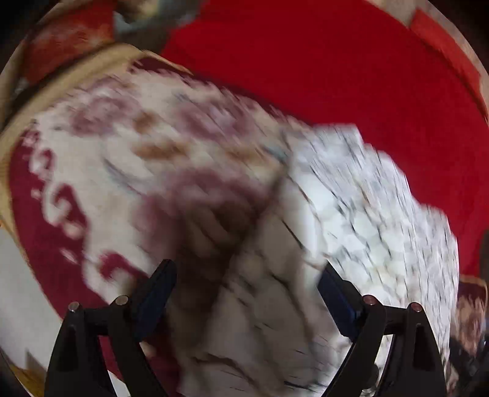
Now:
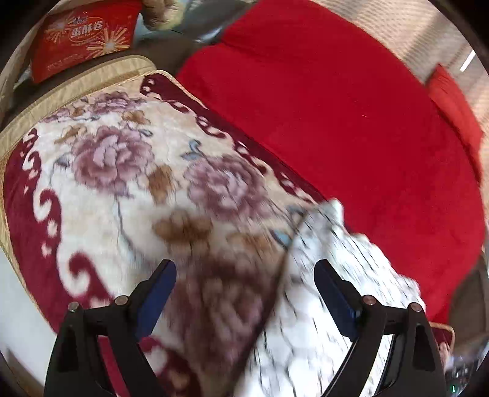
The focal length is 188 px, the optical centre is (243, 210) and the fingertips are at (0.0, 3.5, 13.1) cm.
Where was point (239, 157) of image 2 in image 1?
[223, 97]
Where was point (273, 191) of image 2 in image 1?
[262, 119]
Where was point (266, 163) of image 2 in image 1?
[252, 99]
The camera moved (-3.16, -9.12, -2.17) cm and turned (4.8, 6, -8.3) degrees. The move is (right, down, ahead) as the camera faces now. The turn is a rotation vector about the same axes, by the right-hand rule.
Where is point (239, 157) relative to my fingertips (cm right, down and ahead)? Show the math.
Match in image 1: (223, 97)
Lens distortion: too large to triangulate
Depth ≈ 33.6 cm
Right of the camera ≈ -0.8 cm
Down from the camera ≈ -9.8 cm
From the fingertips = (right, down, depth) - fingertips = (-0.8, -9.8, 33.6) - (0.0, 3.5, 13.1) = (-0.8, -13.3, 20.5) cm
Between the fingers? no
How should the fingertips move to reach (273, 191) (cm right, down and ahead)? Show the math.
Match in image 1: (262, 119)
Lens distortion: too large to triangulate
Depth ≈ 32.2 cm
Right of the camera = (x - centre x) · depth / focal length = (273 - 243) · 32.2 / 188 = 5.1 cm
Down from the camera = (y - centre y) · depth / focal length = (191 - 210) · 32.2 / 188 = -3.3 cm
From the fingertips = (right, down, depth) - fingertips = (5.1, -3.3, 32.2) - (0.0, 3.5, 13.1) = (5.1, -6.8, 19.1) cm
Between the fingers? no
